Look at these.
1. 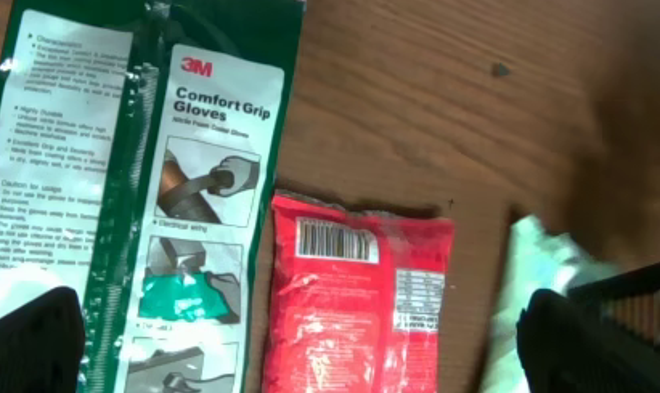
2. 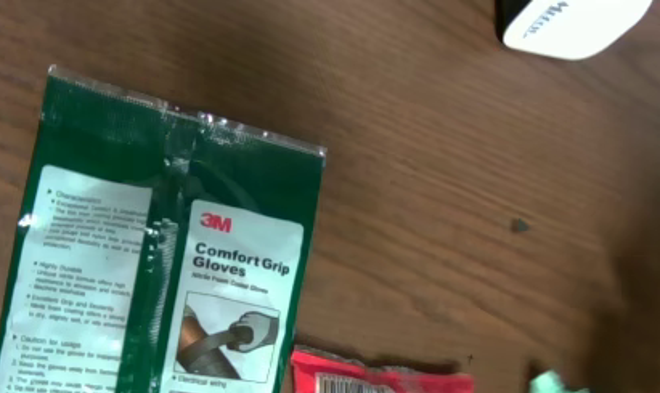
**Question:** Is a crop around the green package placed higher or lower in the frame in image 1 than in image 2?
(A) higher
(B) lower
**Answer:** A

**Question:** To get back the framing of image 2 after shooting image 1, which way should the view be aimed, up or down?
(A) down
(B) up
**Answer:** B

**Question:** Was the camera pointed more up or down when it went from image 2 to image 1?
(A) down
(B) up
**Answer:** A

